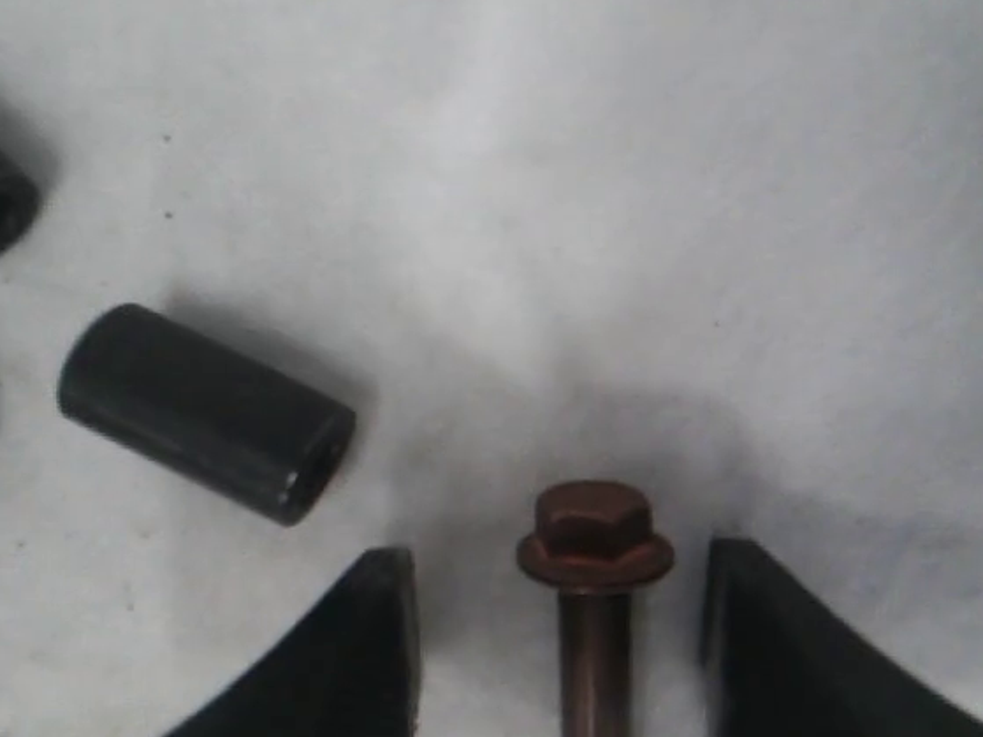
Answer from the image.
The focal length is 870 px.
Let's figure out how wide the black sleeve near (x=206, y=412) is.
17 mm.

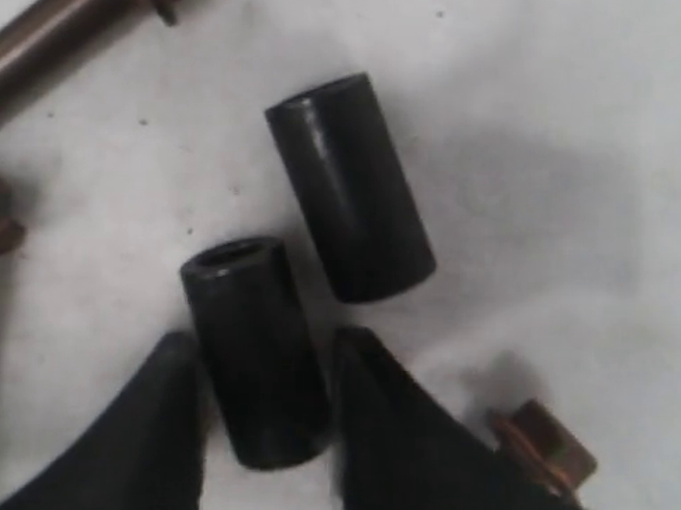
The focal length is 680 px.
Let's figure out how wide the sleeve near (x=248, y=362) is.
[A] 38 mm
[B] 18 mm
B

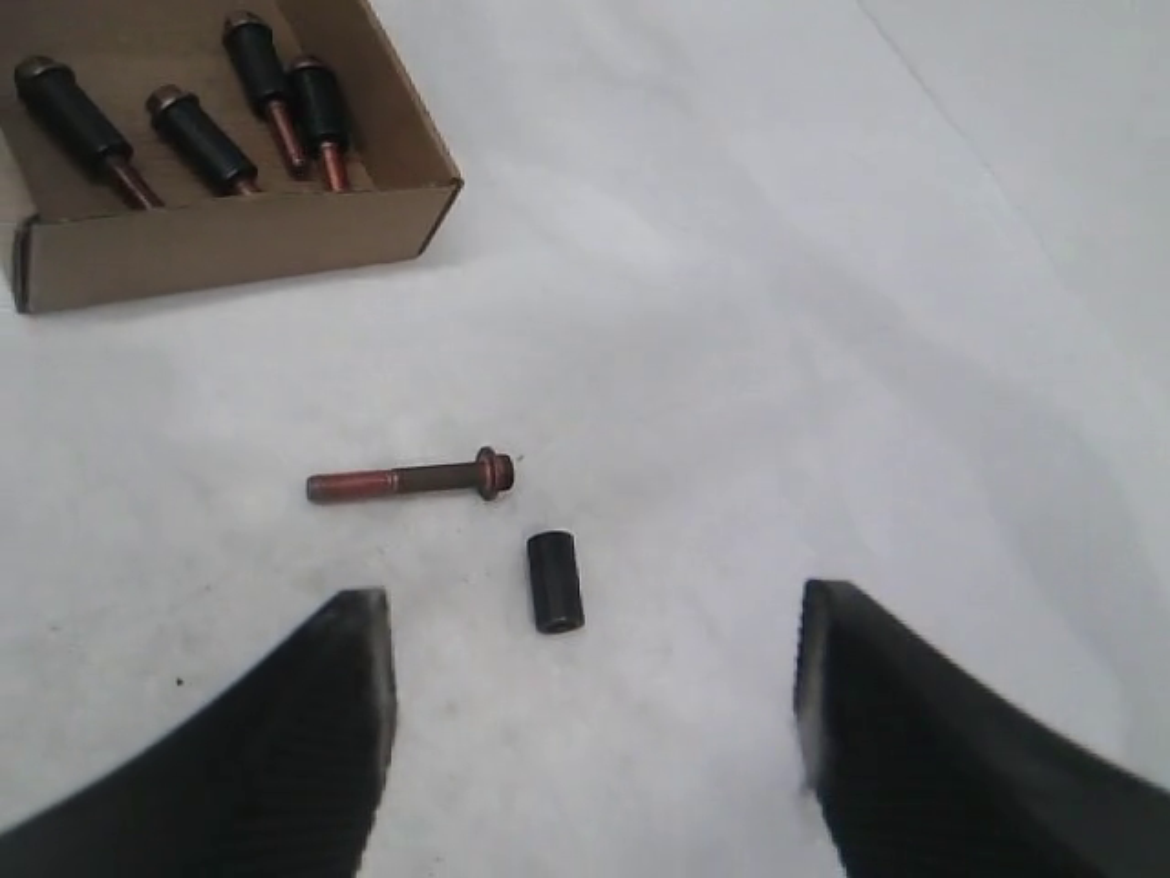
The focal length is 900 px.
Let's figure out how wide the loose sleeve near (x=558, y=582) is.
17 mm.

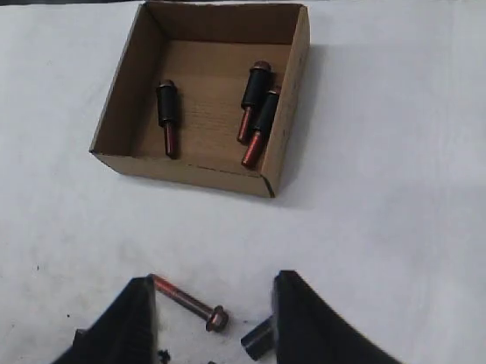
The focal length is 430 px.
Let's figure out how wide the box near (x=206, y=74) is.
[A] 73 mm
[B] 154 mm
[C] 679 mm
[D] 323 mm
B

